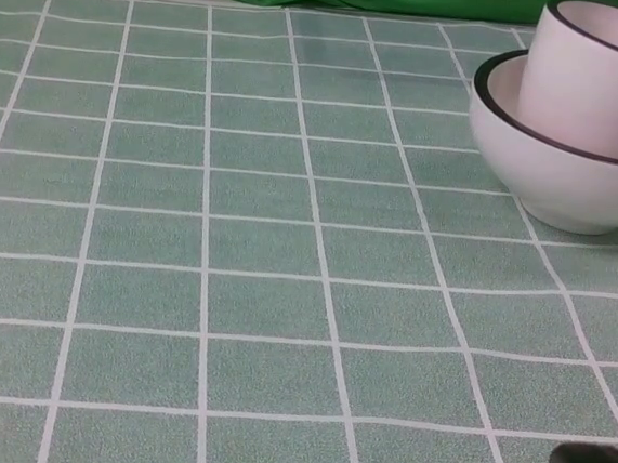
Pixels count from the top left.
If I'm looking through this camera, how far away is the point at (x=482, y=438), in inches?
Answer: around 12.4 inches
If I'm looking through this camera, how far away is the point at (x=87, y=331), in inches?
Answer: around 12.8 inches
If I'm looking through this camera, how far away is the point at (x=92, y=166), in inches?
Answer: around 16.3 inches
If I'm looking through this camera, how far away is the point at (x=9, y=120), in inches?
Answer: around 17.1 inches
